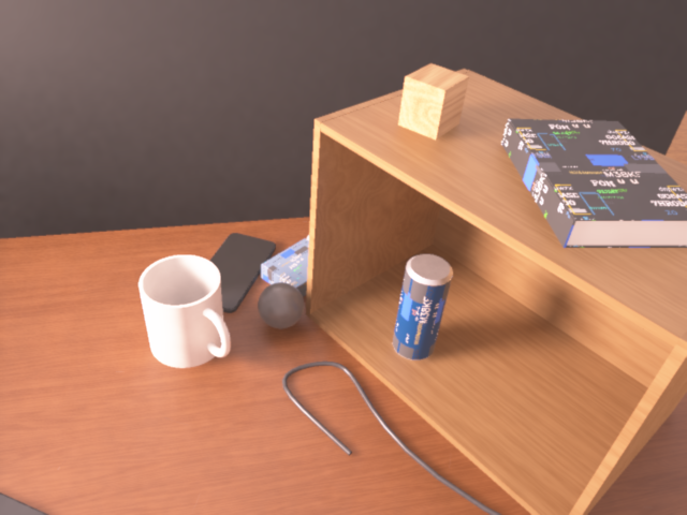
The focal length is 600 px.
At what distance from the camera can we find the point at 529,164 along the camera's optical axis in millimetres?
546

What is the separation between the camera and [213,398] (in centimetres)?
69.1

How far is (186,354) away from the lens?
708 mm

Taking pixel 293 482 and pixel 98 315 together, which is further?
pixel 98 315

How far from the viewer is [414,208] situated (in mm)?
839

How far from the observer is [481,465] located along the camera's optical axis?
0.643 metres

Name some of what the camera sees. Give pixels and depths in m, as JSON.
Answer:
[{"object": "ball", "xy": [280, 305], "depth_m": 0.745}, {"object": "book", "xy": [597, 184], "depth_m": 0.510}, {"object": "mug", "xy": [189, 323], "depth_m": 0.678}]

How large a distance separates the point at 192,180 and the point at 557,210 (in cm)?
82.0

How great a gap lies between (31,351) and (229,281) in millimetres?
256

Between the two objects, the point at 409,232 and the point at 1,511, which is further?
the point at 409,232

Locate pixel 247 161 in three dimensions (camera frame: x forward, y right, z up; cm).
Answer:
(115.7, -18.5, 18.5)

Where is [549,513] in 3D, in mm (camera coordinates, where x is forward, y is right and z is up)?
(603, 207, -258)

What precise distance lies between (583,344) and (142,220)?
841 millimetres

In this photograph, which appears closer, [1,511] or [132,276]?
[1,511]

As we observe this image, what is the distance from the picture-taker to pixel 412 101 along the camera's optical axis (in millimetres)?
603

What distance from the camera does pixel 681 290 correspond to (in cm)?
45.3

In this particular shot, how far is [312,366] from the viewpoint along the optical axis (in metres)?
0.735

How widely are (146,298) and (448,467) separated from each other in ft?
1.239
